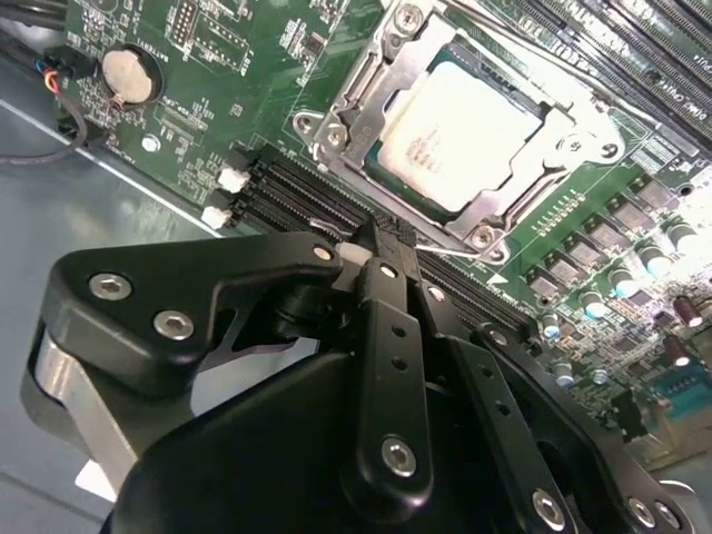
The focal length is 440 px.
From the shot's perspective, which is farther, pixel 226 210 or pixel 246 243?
pixel 226 210

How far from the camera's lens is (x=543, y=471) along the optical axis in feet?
0.24

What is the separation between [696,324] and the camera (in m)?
0.17

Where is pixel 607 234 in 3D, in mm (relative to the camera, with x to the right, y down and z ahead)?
(93, -11, 161)

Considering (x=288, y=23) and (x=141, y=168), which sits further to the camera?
(x=141, y=168)

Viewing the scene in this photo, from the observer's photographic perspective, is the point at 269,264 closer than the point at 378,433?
No

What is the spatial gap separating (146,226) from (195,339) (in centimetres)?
14.1

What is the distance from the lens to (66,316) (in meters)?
0.07

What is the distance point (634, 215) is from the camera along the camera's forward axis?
15.5 centimetres

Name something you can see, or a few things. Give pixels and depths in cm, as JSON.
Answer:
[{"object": "cpu cover", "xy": [376, 90], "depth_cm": 15.0}, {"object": "thin bright metal rod", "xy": [452, 253], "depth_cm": 18.5}]

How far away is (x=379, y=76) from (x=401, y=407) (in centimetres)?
11.5

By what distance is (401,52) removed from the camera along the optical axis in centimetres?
14.1

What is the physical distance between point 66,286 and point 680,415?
24.0cm

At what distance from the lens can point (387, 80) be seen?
147mm

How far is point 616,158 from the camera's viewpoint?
5.94 inches

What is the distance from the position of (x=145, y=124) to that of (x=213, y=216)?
0.05m

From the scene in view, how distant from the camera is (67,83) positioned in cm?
17.8

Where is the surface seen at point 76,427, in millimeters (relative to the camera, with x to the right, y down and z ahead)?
(-47, 27, 74)
